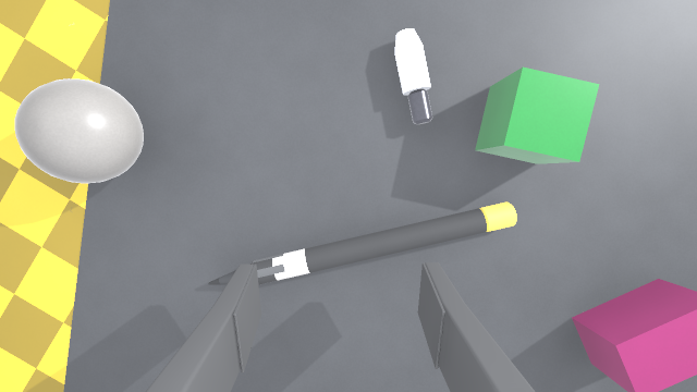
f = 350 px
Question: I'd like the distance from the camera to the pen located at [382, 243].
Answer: Approximately 6 inches.

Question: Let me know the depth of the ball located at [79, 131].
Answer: It's about 5 inches away.

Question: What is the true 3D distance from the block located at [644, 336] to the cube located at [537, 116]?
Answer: Roughly 4 inches.

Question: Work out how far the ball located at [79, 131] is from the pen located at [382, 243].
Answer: They're about 5 inches apart.

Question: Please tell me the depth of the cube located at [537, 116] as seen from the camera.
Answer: Roughly 5 inches from the viewpoint.

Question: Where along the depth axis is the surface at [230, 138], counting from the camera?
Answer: I'd estimate 6 inches.

